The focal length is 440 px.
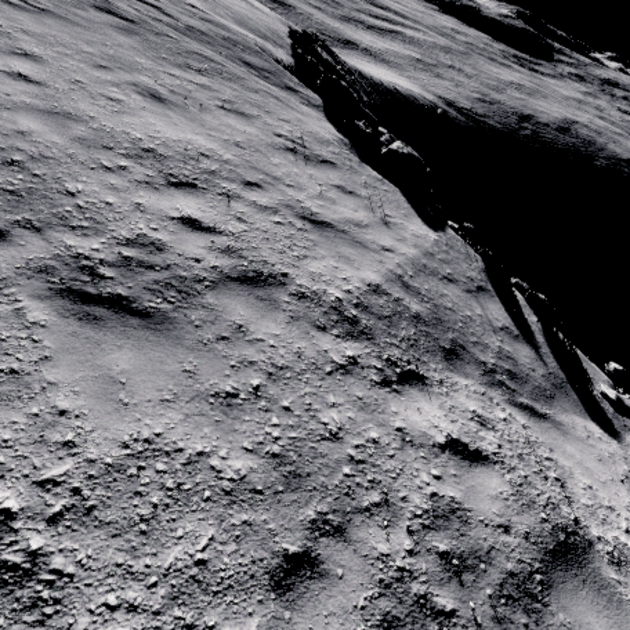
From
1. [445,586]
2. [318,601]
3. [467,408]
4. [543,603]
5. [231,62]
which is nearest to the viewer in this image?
[318,601]

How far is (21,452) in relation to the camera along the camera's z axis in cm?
288

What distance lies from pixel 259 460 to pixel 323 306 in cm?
238

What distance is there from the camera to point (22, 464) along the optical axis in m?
2.83

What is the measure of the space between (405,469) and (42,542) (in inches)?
115

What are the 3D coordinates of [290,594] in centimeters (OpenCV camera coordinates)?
(-17, 186, 299)

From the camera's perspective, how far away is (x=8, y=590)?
238 centimetres

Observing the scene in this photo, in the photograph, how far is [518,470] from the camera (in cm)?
498

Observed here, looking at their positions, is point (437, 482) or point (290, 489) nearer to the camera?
point (290, 489)

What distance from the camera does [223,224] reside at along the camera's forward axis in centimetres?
593

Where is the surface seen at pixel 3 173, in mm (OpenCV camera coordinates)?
(-3614, -1643, 4828)

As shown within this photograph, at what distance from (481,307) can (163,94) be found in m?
7.31

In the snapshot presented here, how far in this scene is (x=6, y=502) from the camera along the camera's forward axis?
104 inches

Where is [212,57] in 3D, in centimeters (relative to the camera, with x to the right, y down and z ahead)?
(-282, -702, 1165)

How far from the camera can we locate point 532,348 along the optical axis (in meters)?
8.28

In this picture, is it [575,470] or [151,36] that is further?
[151,36]

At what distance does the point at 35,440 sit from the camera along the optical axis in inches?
117

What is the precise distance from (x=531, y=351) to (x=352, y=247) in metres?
3.79

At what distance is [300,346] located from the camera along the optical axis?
4.77 meters

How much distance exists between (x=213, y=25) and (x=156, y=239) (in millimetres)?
13040

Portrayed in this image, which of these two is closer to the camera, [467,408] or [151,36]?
[467,408]

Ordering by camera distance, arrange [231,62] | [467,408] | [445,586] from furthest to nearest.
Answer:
[231,62] → [467,408] → [445,586]

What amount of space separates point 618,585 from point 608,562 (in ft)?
0.76
